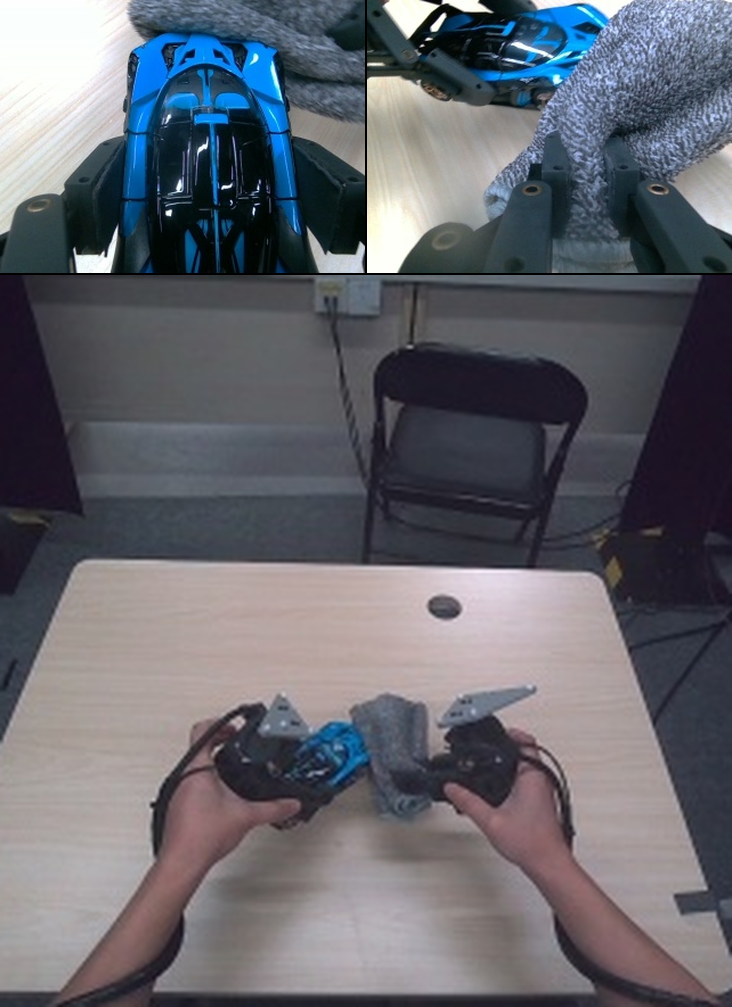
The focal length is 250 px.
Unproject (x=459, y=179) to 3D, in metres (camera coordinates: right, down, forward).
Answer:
(-0.072, 0.035, 0.204)

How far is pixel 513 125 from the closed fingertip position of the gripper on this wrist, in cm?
11.6

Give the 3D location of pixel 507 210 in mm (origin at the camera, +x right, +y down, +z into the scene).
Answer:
(-10, 19, 63)

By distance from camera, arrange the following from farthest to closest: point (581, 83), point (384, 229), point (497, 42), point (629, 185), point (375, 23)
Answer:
1. point (384, 229)
2. point (497, 42)
3. point (375, 23)
4. point (581, 83)
5. point (629, 185)

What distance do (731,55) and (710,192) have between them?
0.102 metres

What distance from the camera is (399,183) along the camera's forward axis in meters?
0.218

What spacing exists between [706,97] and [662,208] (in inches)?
2.08

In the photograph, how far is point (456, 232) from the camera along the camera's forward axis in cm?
5.9

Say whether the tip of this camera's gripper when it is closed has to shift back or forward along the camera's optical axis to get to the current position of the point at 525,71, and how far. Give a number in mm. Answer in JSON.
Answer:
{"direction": "forward", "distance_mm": 24}

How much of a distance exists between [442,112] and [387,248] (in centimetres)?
12.5

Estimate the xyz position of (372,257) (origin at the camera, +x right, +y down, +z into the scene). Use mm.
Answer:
(-132, 91, 189)

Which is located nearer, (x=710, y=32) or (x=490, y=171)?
(x=710, y=32)

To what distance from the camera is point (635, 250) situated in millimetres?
72

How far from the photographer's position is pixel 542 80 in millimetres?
125

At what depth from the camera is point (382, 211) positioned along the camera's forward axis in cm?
20.7

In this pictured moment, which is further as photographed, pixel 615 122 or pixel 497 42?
pixel 497 42

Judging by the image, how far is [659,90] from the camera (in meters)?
0.088

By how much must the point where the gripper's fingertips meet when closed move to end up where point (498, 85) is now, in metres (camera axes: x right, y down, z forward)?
(-0.041, -0.035, 0.027)

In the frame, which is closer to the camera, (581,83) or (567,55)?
(581,83)

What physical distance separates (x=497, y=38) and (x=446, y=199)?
0.129 metres

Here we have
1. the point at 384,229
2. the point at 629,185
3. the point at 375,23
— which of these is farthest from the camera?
the point at 384,229

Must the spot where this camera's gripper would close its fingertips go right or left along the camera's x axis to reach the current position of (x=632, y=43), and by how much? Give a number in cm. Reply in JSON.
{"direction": "right", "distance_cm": 1.7}

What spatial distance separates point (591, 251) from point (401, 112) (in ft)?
0.840

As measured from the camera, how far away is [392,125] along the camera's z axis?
0.258m

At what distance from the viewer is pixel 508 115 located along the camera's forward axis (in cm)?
22.5

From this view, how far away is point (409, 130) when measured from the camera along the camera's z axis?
24.8cm

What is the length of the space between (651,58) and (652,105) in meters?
0.017
